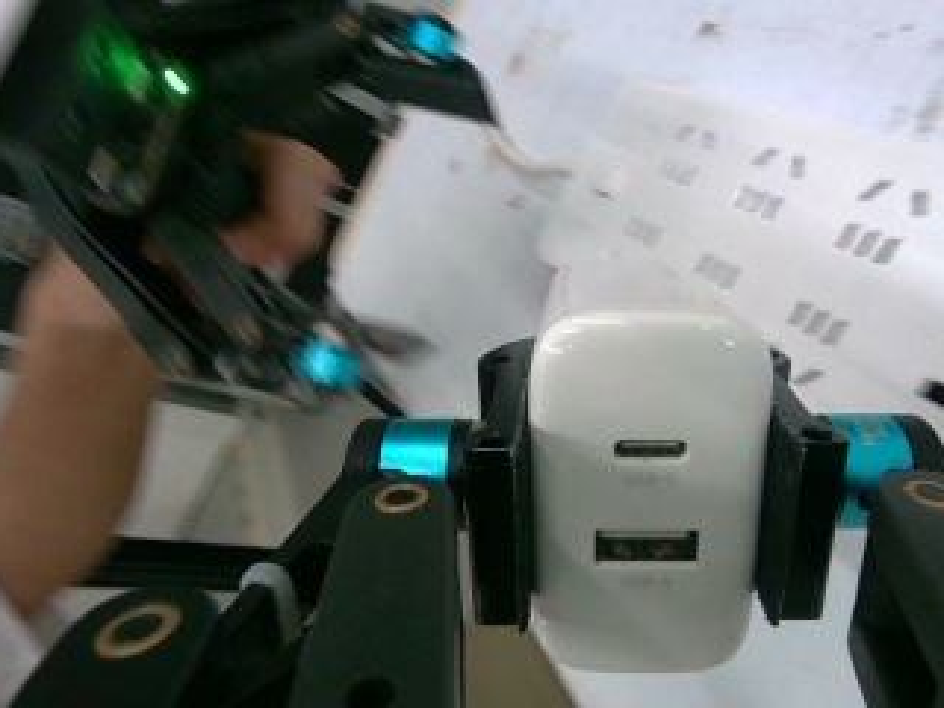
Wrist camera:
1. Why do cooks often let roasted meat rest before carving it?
Resting helps the meat keep more of its juices when it is cut.
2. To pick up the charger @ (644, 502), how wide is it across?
1.2 inches
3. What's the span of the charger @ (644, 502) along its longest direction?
2.1 inches
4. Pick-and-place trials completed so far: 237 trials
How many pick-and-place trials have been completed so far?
237 trials
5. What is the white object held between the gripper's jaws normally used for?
Charging electronic devices
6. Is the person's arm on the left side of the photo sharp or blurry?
Blurry
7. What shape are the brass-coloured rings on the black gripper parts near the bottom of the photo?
Round
